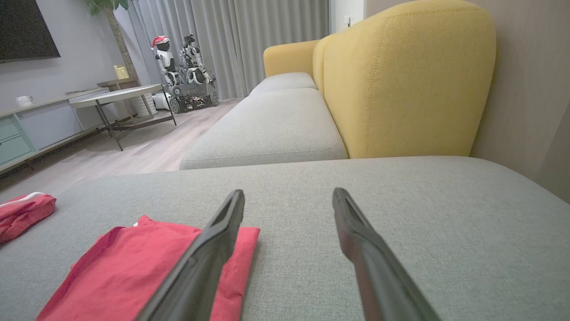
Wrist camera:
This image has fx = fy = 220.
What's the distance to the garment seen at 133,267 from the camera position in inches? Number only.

9.4

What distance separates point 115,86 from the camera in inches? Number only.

98.5

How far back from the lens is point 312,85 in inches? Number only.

70.3

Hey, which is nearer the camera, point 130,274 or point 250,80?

point 130,274

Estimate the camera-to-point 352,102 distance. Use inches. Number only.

25.1

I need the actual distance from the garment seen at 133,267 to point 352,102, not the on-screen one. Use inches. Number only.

24.7

